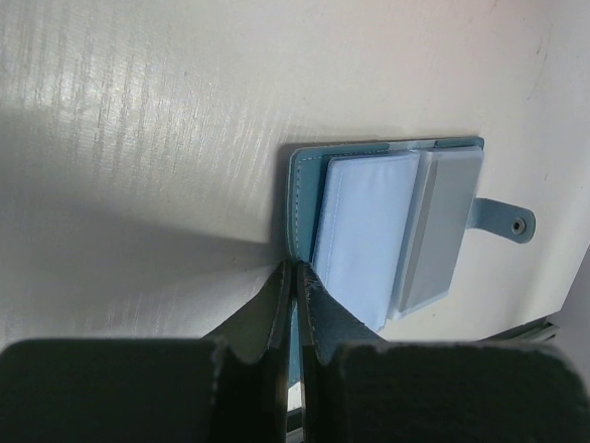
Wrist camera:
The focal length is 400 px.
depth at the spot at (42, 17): 8.3 cm
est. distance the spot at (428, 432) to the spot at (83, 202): 9.8 cm
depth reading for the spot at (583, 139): 39.9 cm
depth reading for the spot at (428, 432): 2.9 cm
